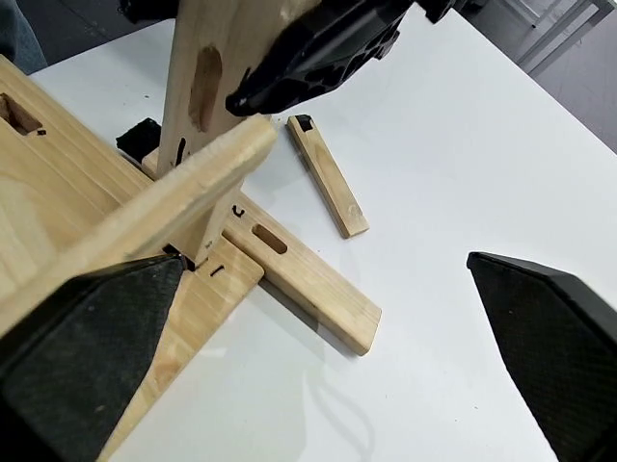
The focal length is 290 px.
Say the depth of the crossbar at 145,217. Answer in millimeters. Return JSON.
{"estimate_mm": 94}
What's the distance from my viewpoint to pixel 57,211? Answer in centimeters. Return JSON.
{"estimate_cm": 18.8}
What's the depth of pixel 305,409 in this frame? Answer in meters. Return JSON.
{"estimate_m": 0.211}
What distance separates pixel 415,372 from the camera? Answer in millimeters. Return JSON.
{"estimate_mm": 251}
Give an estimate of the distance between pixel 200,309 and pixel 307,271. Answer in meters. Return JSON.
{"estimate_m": 0.083}
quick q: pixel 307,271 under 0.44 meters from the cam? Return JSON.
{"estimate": true}
